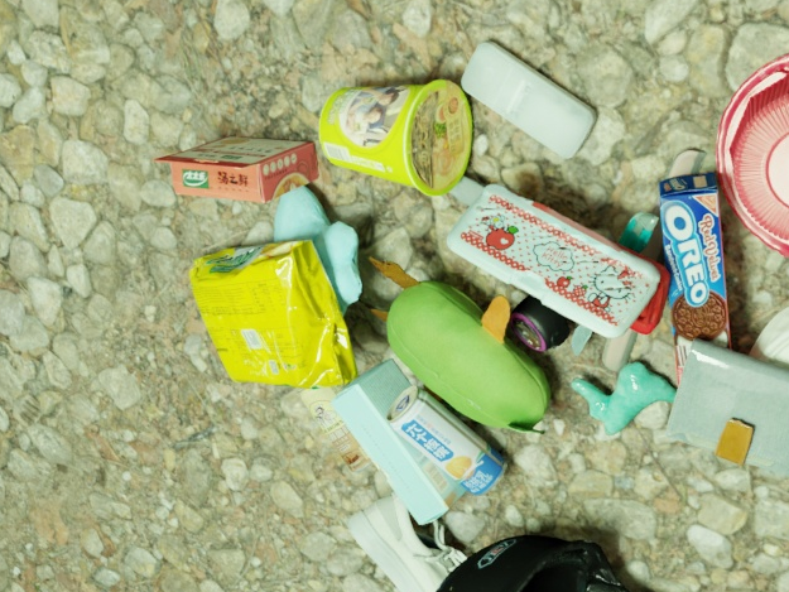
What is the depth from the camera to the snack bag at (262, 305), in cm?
124.5
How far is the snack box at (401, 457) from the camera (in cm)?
128.0
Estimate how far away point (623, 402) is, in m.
1.164
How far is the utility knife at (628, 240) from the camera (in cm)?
111.2
